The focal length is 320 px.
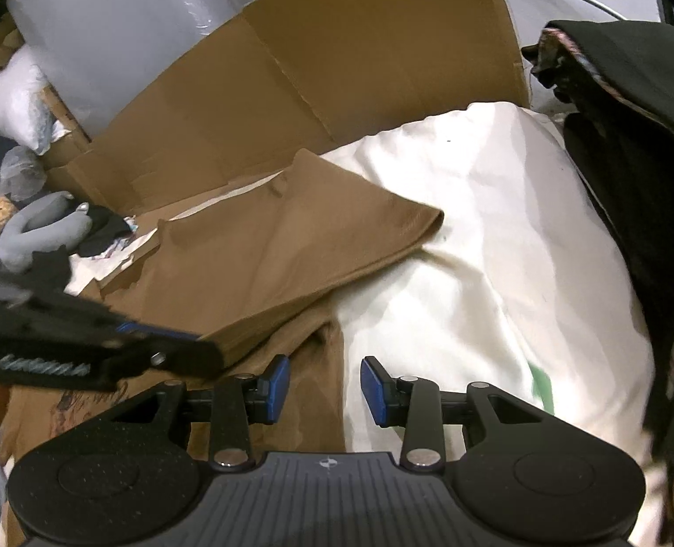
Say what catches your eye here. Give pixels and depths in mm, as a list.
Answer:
- shirt [280,251]: 240 mm
- bedding [488,251]: 180 mm

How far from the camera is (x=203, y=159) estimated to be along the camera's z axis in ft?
1.596

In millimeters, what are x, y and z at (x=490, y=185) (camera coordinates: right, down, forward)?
(109, -63, 206)

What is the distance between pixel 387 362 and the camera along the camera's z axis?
0.165 meters

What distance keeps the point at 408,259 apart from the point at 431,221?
2.8 cm

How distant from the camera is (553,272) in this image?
153mm

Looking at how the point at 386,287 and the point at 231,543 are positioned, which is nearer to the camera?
the point at 231,543

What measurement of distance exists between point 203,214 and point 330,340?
0.279m

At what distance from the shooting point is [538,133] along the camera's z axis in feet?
0.671

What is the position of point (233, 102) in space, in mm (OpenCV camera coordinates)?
(-138, -233, 379)

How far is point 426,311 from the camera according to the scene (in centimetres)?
17.5

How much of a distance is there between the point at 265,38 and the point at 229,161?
22.7 cm

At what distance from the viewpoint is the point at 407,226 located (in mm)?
196

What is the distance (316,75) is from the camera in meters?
0.311

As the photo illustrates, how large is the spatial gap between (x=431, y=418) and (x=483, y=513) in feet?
0.114

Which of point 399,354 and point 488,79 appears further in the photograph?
point 488,79

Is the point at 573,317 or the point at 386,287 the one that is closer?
the point at 573,317

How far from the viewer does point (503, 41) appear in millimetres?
215
